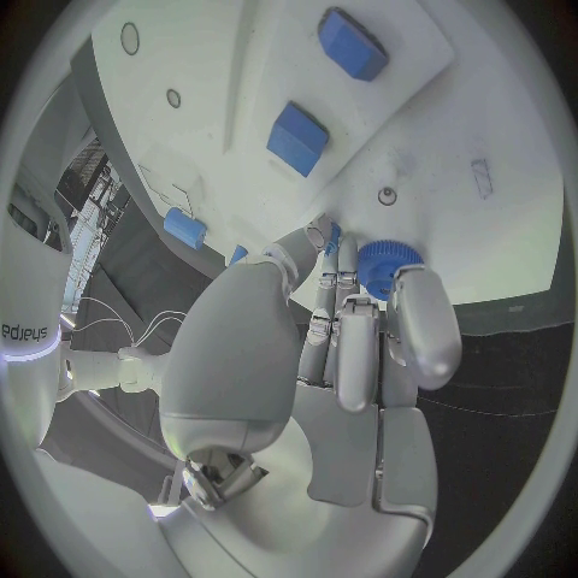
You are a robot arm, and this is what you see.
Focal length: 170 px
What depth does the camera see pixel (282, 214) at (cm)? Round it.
Estimated at 13 centimetres.
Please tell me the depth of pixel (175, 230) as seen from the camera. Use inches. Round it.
About 8 inches.
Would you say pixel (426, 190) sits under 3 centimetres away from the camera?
Nope.
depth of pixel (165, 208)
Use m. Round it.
0.22 metres, roughly.
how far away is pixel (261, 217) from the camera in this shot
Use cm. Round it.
Roughly 14 centimetres from the viewpoint.
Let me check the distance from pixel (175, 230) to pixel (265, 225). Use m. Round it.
Best guess: 0.16 metres.
